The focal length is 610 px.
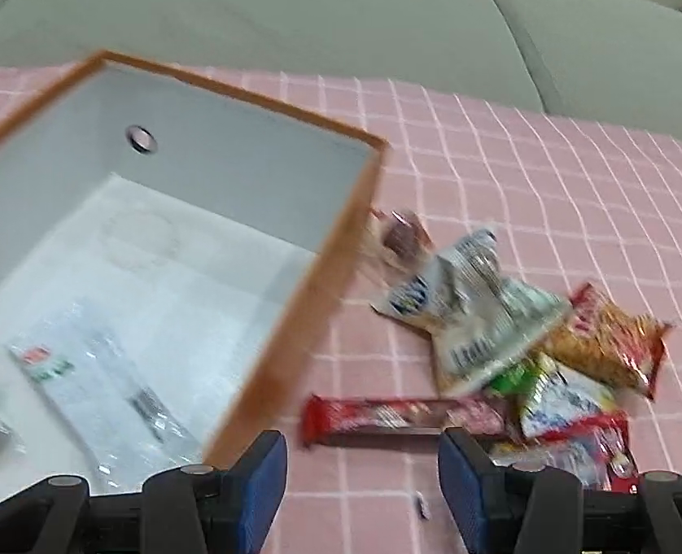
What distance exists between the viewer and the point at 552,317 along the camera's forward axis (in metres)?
0.37

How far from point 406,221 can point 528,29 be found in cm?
54.1

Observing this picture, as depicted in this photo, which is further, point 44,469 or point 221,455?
point 44,469

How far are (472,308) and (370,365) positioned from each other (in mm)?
74

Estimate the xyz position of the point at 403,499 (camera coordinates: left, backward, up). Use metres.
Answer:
(-0.035, -0.326, -0.125)

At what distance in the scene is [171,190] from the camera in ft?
1.46

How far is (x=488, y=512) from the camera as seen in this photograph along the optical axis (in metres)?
0.10

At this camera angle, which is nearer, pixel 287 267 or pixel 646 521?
pixel 646 521

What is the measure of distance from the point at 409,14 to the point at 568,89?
22.8cm

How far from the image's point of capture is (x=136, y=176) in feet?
1.47

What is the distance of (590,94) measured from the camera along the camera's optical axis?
0.72m

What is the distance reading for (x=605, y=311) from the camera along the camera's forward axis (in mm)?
402

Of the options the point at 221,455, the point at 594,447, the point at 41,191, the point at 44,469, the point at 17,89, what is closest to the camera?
the point at 221,455

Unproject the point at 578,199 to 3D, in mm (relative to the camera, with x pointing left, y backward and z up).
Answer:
(-224, -543, 75)

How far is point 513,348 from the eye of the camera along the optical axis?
1.223 feet

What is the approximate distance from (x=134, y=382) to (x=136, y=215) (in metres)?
0.15

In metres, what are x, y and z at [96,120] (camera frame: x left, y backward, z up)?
(0.176, -0.402, 0.113)

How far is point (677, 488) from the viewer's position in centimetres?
8.4

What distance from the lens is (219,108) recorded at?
1.242 ft

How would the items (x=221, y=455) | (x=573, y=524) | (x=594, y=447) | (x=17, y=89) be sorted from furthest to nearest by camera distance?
(x=17, y=89), (x=594, y=447), (x=221, y=455), (x=573, y=524)

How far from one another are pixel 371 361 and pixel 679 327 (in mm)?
276

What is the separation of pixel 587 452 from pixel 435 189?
0.26 meters
